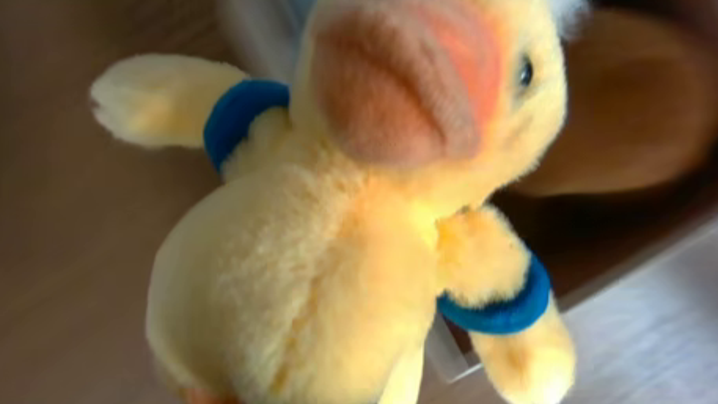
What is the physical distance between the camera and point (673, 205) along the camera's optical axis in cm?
25.6

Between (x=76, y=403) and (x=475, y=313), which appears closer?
(x=475, y=313)

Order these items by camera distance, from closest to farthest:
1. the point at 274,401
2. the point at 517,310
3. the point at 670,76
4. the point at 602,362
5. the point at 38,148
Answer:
the point at 274,401 < the point at 517,310 < the point at 670,76 < the point at 38,148 < the point at 602,362

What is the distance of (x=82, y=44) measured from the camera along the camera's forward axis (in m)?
0.26

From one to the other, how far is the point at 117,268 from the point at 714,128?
0.31m

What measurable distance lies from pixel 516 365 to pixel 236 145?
0.08 meters

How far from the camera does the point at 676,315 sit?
0.33m

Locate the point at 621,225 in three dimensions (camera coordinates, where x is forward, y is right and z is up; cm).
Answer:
(26.2, 12.9, -1.2)

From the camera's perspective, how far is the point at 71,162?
25.8cm

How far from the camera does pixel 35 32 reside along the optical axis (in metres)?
0.25

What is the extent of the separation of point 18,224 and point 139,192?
65 millimetres

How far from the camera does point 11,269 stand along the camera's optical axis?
254 mm

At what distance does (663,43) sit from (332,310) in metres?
0.21

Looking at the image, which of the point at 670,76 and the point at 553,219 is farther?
the point at 553,219

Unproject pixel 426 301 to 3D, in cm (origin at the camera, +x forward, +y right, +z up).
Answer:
(9.5, 1.2, -1.8)

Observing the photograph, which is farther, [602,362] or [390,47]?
[602,362]

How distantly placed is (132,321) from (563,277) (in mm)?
221

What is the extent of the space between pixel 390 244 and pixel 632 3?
250 mm

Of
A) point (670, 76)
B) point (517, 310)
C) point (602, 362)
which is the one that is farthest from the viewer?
point (602, 362)

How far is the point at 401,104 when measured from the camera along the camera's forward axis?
0.09 meters

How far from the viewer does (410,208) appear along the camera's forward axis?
9.5cm

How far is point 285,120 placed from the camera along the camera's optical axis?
9.8 cm

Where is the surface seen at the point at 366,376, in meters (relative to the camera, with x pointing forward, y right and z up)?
(0.082, 0.001, -0.028)
